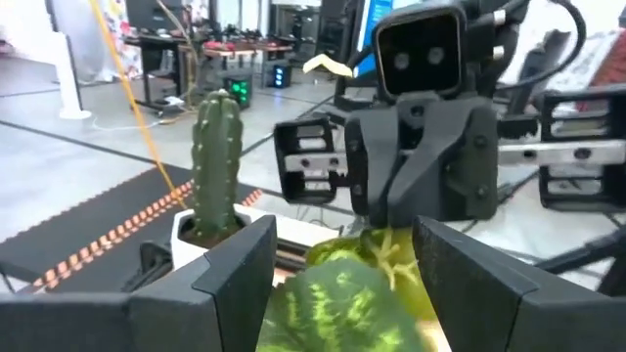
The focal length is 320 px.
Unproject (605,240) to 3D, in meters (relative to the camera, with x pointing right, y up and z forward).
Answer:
(0.426, -0.090, 0.460)

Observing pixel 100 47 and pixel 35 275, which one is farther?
pixel 100 47

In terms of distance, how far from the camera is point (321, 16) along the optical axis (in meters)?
5.617

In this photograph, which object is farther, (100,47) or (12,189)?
(100,47)

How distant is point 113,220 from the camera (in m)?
2.089

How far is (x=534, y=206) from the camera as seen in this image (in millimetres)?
3007

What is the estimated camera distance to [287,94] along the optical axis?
230.80 inches

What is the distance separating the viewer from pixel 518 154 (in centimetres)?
15.7

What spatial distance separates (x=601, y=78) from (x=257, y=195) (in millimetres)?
4345

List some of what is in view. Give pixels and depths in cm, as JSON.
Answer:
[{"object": "pale stalk", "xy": [391, 256], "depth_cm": 11.3}]

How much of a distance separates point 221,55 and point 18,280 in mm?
4127

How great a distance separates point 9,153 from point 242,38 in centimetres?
368.1

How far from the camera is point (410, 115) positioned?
0.173 meters

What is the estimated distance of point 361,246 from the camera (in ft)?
0.390

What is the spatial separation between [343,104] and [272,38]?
5.114m

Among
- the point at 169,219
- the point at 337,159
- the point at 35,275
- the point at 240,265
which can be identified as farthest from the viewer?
the point at 169,219

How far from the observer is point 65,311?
0.115ft

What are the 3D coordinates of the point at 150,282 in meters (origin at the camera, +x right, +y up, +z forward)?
(-0.289, -0.181, 0.550)
